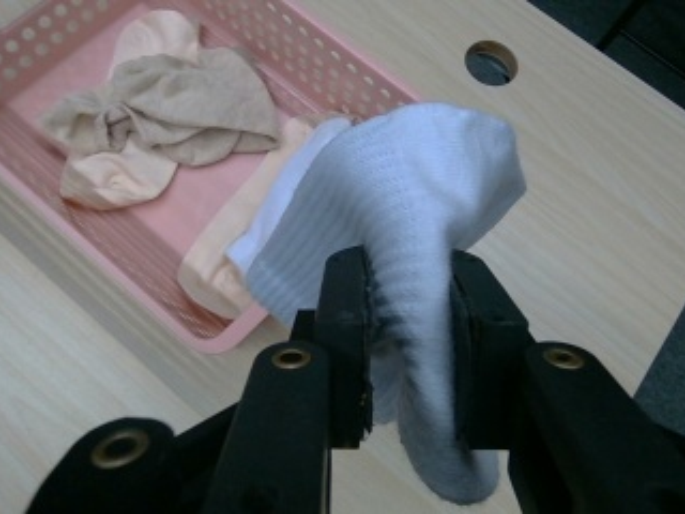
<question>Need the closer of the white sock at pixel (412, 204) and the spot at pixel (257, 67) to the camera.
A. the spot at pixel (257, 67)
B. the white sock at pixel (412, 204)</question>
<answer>B. the white sock at pixel (412, 204)</answer>
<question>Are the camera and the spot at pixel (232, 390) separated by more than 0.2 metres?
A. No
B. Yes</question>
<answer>B. Yes</answer>
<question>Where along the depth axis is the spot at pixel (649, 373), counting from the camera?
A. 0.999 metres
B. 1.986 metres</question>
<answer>A. 0.999 metres</answer>
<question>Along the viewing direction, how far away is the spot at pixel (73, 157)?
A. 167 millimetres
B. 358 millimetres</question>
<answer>B. 358 millimetres</answer>
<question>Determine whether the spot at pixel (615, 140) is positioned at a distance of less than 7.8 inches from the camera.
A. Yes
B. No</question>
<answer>B. No</answer>
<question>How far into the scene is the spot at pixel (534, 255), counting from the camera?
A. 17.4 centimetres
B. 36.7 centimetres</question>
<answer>B. 36.7 centimetres</answer>
